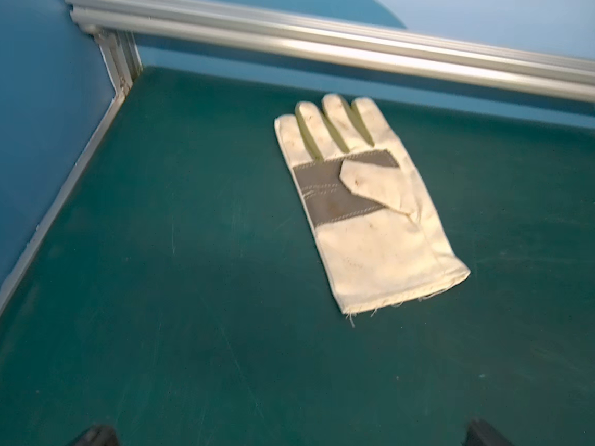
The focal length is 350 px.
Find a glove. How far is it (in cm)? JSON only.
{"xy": [389, 260], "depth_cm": 31.8}
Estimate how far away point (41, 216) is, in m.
0.364
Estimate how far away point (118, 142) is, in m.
0.381
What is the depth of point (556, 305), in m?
0.309
